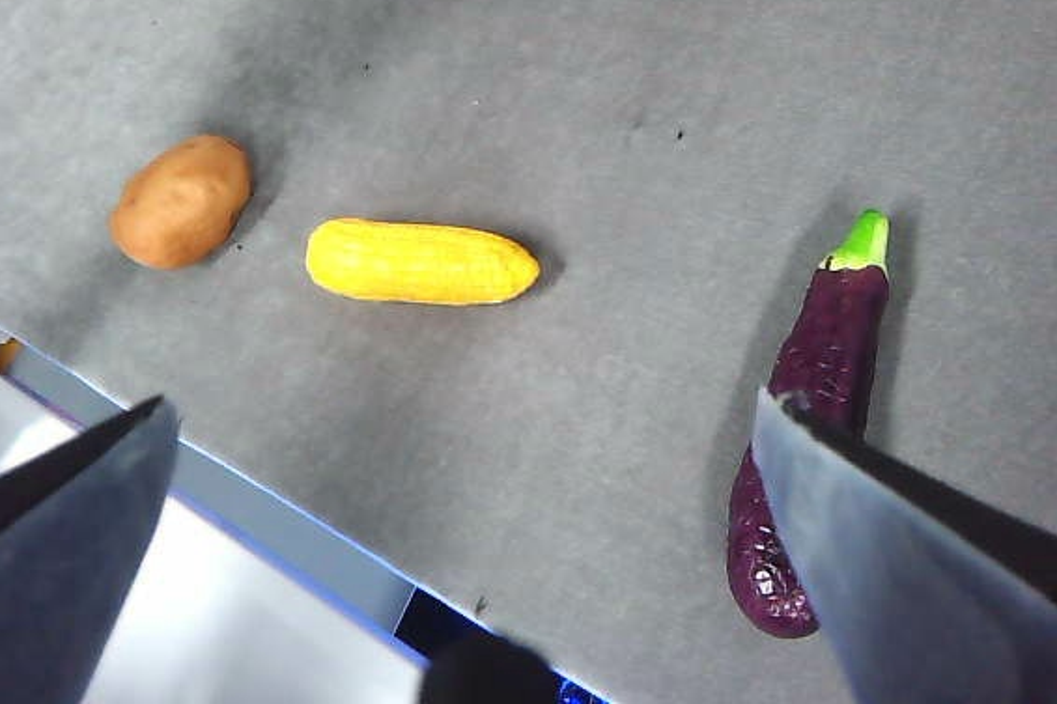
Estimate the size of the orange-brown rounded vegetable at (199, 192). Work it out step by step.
Physical size ~ 9.1 cm
Endpoints: (124, 251), (245, 157)
Size in pixels = sqrt((245 - 124)**2 + (251 - 157)**2) = 153 px
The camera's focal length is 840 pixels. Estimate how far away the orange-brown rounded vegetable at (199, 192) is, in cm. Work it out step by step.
Distance from the camera = focal length * physical size / size in pixels = 840 * 9.1 / 153 = 50.0 cm
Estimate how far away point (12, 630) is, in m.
0.088
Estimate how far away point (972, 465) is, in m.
0.330
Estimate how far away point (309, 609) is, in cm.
42.8
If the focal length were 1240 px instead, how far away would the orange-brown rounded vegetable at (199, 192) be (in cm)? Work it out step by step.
Distance from the camera = focal length * physical size / size in pixels = 1240 * 9.1 / 153 = 73.8 cm
